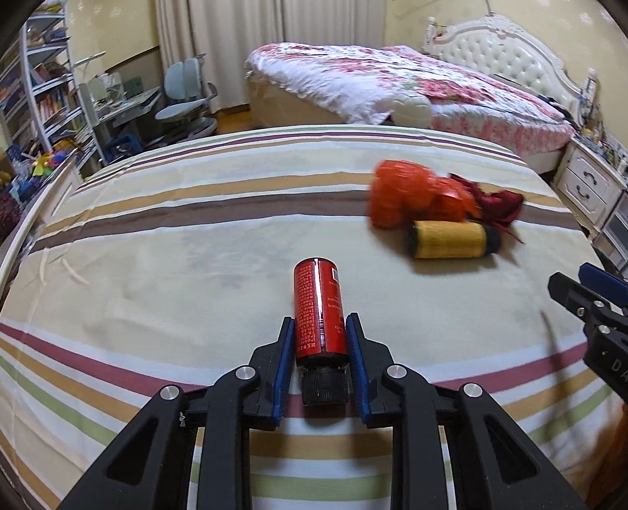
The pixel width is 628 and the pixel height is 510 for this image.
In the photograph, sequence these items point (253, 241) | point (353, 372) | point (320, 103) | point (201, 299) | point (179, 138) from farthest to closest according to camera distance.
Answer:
point (179, 138), point (320, 103), point (253, 241), point (201, 299), point (353, 372)

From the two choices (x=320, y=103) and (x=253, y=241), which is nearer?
(x=253, y=241)

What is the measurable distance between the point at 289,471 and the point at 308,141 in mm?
298

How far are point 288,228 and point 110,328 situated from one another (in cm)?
14.7

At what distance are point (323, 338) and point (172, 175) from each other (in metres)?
0.257

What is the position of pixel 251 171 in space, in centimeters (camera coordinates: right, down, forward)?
(-6.2, -8.3, 23.5)

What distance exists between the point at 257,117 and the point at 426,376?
2165mm

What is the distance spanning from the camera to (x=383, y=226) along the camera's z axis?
167 millimetres

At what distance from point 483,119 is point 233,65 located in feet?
7.919

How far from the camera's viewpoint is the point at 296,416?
96 millimetres

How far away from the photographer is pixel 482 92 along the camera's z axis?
2.097ft

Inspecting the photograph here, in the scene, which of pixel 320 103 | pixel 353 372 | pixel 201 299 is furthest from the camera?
pixel 320 103

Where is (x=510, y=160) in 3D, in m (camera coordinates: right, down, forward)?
(0.279, -0.138, 0.263)

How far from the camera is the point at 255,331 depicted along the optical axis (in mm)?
126

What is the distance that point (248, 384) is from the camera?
7.2cm

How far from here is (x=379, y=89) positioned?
0.500 meters

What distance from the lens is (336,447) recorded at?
86 mm

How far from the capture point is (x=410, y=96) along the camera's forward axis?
1.389ft

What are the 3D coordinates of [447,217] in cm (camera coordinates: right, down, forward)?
(8.8, -2.5, 14.9)

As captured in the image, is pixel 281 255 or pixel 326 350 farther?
pixel 281 255

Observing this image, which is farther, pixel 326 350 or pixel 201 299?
pixel 201 299

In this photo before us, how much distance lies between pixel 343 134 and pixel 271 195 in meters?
0.147

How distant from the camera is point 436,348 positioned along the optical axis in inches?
4.43
